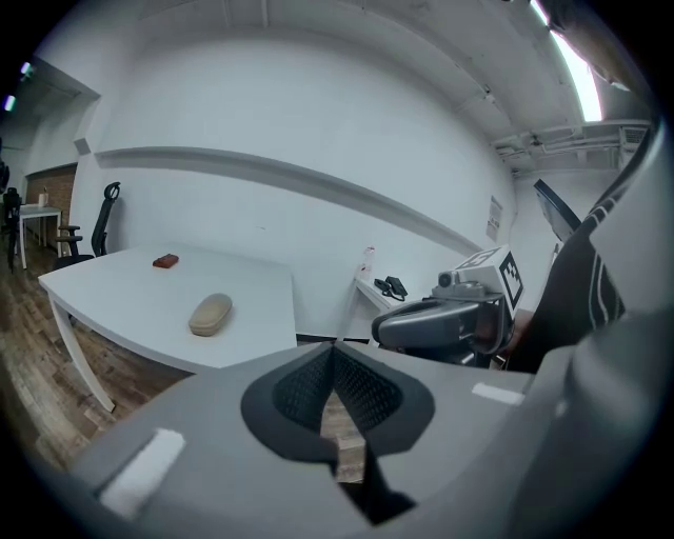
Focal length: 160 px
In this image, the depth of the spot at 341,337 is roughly 1515mm.
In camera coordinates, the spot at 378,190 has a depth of 1155mm.
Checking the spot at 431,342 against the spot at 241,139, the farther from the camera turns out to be the spot at 241,139.
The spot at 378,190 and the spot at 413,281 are 969mm apart.
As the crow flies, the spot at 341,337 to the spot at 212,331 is 1370mm.
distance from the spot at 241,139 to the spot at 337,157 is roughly 707mm
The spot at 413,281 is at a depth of 1549mm.
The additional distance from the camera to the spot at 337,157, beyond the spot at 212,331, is 727mm.
